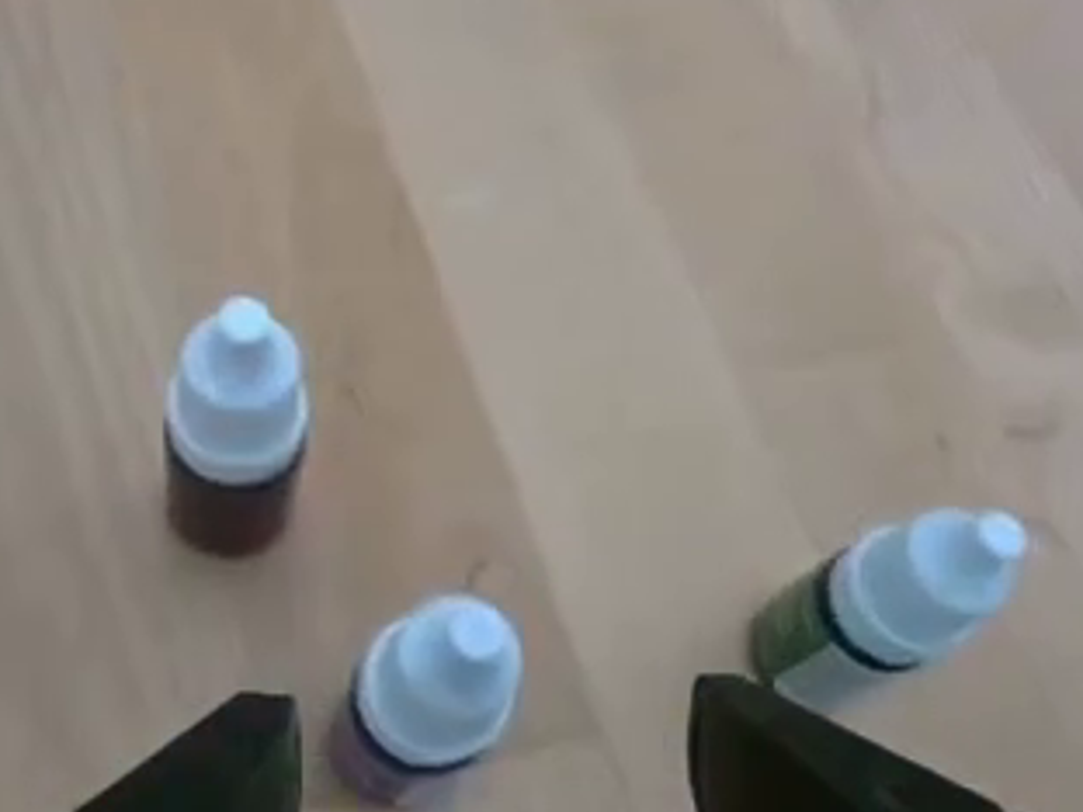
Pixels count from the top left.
<question>For someone facing the camera, would it be right to tell them the white cap at x=234, y=386 is on their right compared to the small white-capped bottle at x=890, y=605? Format: JSON</question>
<answer>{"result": "yes"}</answer>
<question>If a robot correctly reported which side of the small white-capped bottle at x=890, y=605 the white cap at x=234, y=386 is on, what did it report, left or right? Format: JSON</question>
<answer>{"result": "left"}</answer>
